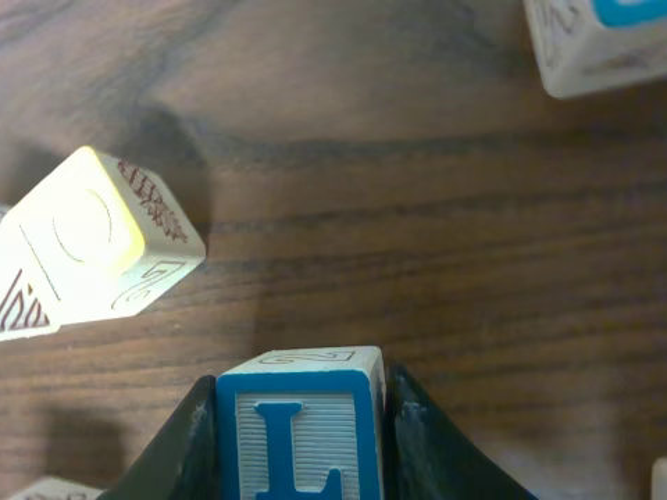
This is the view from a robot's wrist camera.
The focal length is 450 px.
Find the distance between the point at column 163, row 297 and the camera. (Unit: cm) Answer: around 12.1 centimeters
depth check: the point at column 280, row 52 beyond the point at column 644, row 65? Answer: yes
Give me the difference in range between the point at column 656, row 411 and the point at column 324, row 386, the first being farther. (Unit: cm) Answer: around 2.4 centimeters
the depth at the point at column 468, row 225 (cm)? Answer: around 10.9 centimeters
